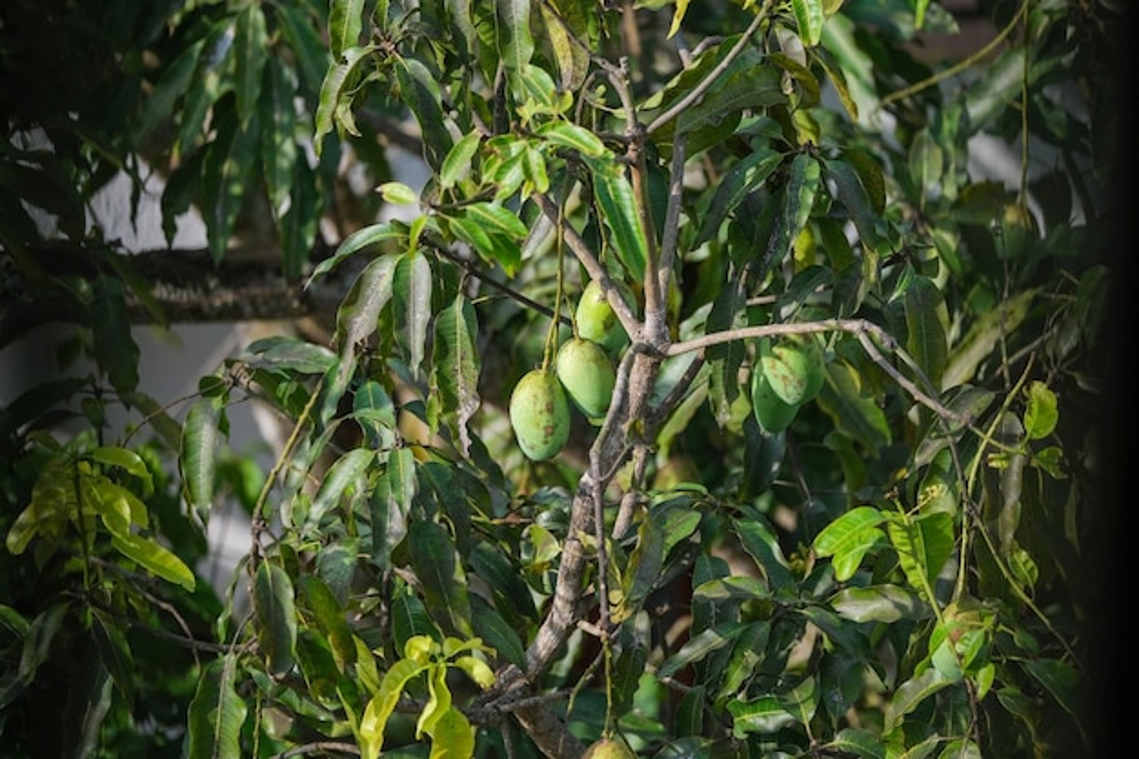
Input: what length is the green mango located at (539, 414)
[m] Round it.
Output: roughly 0.1 meters
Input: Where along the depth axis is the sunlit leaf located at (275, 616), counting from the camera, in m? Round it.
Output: roughly 2.5 meters
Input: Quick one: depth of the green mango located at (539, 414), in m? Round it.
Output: roughly 2.4 meters
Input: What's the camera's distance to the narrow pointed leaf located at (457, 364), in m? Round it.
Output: roughly 2.5 meters
